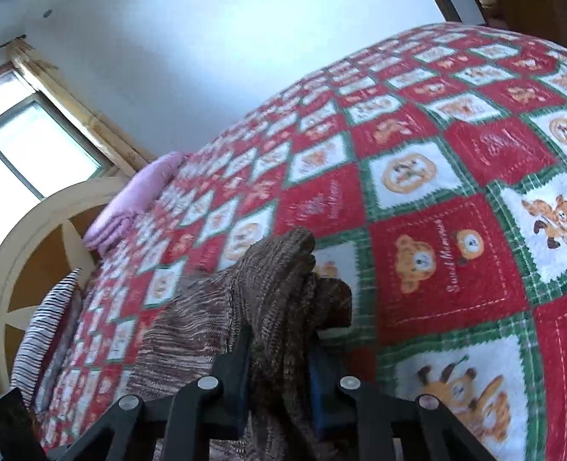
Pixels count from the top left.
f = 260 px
How far into the scene is point 348,353, counting from the camera? -> 0.134m or so.
Where in the image can you see the pink pillow? -> 135,192
